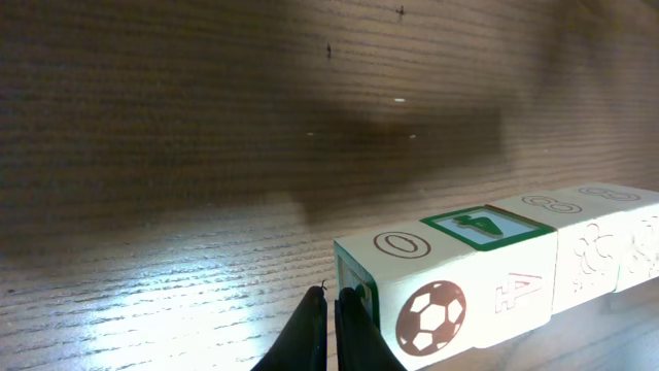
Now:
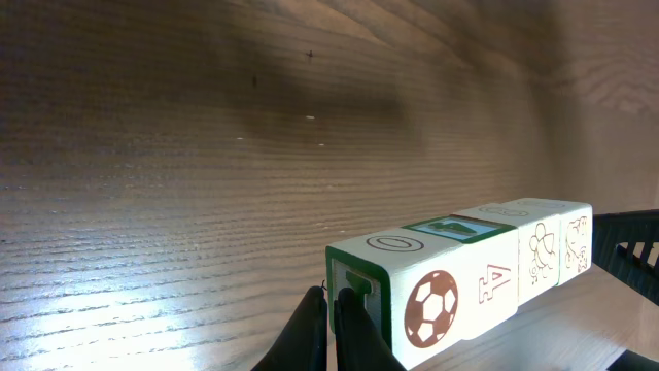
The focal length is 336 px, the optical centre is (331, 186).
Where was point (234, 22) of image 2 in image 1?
out of view
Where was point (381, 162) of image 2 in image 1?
[484, 155]
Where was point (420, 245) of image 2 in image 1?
on the gripper
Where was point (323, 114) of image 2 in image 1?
[416, 95]
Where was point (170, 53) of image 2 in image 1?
[215, 17]
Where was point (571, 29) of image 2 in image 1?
out of view
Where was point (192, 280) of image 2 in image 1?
[253, 322]
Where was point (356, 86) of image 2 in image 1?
[458, 53]
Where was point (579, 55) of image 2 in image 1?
out of view
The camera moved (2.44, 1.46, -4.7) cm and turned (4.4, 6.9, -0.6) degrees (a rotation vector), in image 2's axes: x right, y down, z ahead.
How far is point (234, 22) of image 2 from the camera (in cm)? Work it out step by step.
In image 1: out of view, so can't triangulate
Depth ≈ 16.6 cm
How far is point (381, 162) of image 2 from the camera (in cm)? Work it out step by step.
In image 1: (484, 155)
Lens distortion: small
Corrected for the turn = (484, 155) rotated by (-4.4, -6.9, 0.6) degrees = (437, 183)
Shift in x = 437 - 381 = 56 px
Pixels from centre = 437 - 331 = 106 px
Depth = (focal length × move right - pixels from centre × move ahead) / shift = (336 × 2.44 - 106 × (-4.7)) / 56 = (819.84 - (-498.2)) / 56 = 1318.04 / 56 = 23.5 cm
